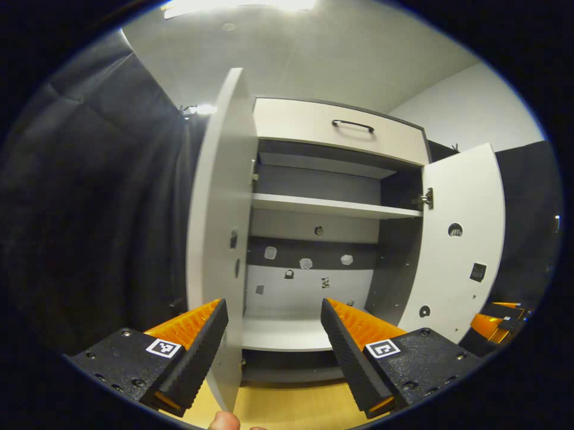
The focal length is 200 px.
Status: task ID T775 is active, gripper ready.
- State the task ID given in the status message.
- Task ID T775
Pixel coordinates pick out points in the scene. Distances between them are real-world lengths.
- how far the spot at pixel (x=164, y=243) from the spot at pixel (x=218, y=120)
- ~82.5 cm
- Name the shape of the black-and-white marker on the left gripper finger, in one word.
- Square
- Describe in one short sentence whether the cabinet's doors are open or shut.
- Both of the cabinet's doors are open.
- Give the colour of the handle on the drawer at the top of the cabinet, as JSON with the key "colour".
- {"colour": "black"}
